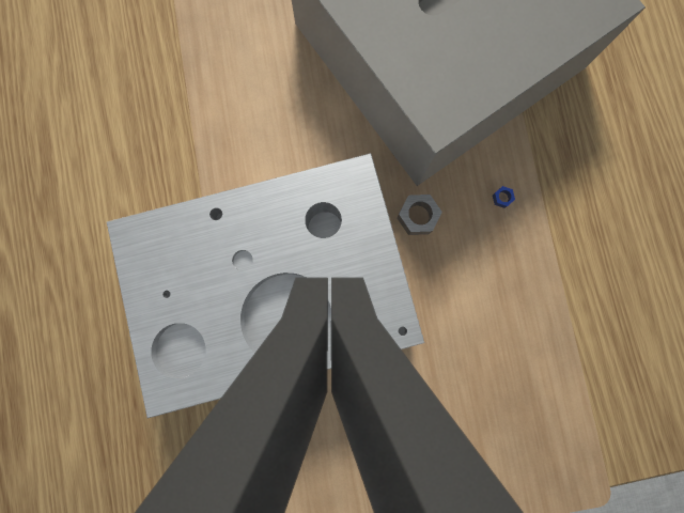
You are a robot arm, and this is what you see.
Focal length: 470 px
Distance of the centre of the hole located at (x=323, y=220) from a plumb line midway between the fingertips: 0.055 metres
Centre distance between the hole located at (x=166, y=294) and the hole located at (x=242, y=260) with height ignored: 0.048 metres
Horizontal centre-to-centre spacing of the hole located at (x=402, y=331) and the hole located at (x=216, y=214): 0.130 metres
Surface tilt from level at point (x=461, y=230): 0 degrees
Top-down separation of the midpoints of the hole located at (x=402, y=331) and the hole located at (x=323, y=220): 0.080 metres
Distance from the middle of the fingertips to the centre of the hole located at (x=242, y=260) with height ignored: 0.064 metres
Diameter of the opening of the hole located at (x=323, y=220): 0.022 metres
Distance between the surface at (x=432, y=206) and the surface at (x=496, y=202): 0.048 metres
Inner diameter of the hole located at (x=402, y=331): 0.005 metres
